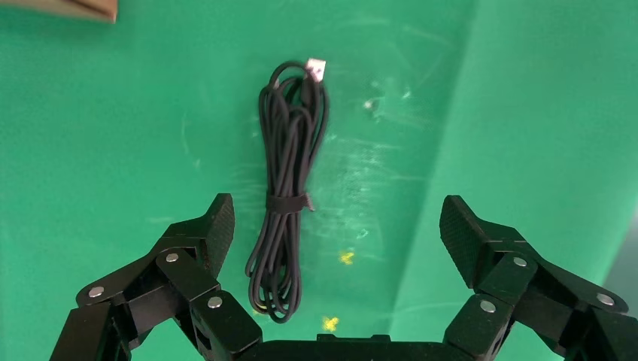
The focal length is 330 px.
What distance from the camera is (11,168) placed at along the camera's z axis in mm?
254

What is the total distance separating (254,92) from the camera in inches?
9.27

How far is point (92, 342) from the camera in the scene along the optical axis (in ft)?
0.24

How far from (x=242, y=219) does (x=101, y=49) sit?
15.9 cm

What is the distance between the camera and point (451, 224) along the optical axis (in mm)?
145

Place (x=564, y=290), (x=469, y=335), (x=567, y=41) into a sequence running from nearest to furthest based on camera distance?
(x=469, y=335) → (x=564, y=290) → (x=567, y=41)

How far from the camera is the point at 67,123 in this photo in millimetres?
246

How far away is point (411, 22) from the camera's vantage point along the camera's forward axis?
0.22m

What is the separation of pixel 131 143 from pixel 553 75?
308 millimetres

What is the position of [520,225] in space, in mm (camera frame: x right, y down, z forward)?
(153, 31, 248)

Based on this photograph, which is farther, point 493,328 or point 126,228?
point 126,228

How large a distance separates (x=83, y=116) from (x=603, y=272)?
16.44 inches

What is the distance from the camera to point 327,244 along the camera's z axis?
25.9 centimetres

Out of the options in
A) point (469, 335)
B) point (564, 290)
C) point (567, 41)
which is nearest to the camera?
point (469, 335)

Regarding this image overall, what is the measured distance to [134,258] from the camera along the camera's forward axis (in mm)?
269

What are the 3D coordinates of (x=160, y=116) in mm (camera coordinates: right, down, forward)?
(-118, -51, 242)

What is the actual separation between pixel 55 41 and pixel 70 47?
1.1 centimetres

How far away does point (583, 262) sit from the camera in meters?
0.25

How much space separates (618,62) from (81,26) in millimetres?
372

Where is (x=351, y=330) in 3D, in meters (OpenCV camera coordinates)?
(0.027, 0.123, 0.275)

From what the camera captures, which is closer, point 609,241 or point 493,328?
point 493,328

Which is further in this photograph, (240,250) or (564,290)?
(240,250)

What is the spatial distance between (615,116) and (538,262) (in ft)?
0.65
